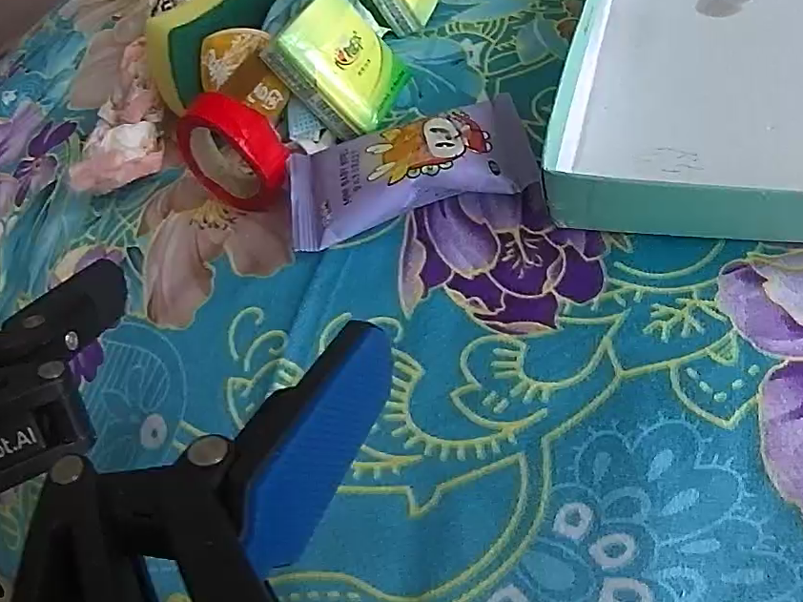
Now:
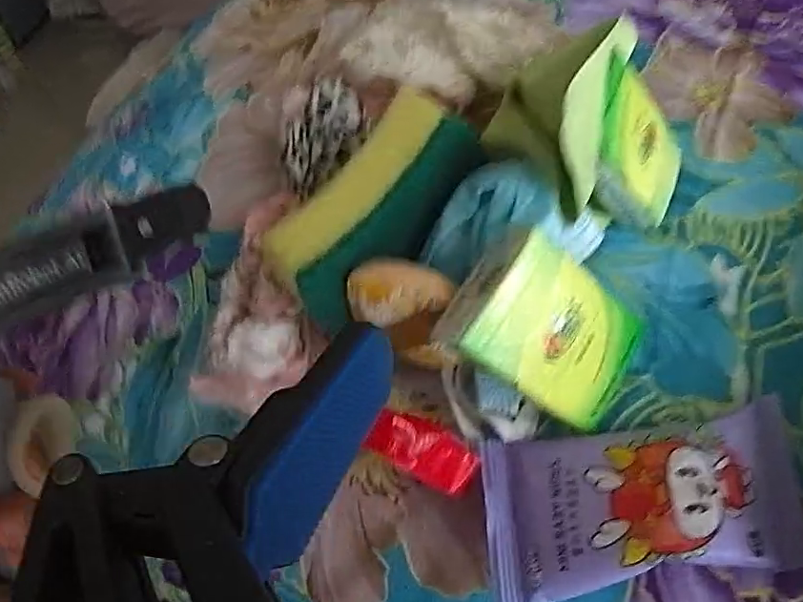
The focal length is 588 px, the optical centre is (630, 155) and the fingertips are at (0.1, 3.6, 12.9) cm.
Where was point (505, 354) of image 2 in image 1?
[307, 53]
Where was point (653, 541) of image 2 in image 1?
[411, 162]
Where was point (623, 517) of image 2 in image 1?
[390, 161]
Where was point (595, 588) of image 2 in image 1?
[373, 220]
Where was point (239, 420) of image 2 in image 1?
[108, 190]
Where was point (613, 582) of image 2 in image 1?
[387, 213]
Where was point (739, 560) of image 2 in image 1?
[483, 182]
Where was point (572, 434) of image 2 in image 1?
[357, 135]
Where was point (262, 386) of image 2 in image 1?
[128, 165]
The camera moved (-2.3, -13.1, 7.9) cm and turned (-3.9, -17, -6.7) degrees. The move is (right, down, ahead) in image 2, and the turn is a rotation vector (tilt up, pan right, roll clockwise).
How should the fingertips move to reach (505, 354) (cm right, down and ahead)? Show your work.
Same point in image 1: (307, 53)
Lens distortion: too large to triangulate
Estimated depth ~ 16.9 cm
Right of the camera ~ -3.8 cm
Down from the camera ~ 6.0 cm
Offset = (right, down, depth) - fingertips = (-3.8, 6.0, 16.9) - (0.1, 3.6, 12.9) = (-3.9, 2.4, 4.0) cm
Would closing now pinch that exact spot? no
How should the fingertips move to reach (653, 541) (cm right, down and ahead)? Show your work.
Same point in image 1: (411, 162)
Lens distortion: too large to triangulate
Estimated depth ~ 14.6 cm
Right of the camera ~ 0.7 cm
Down from the camera ~ 11.3 cm
Offset = (right, down, depth) - fingertips = (0.7, 11.3, 14.6) - (0.1, 3.6, 12.9) = (0.6, 7.7, 1.7) cm
Would closing now pinch that exact spot? no
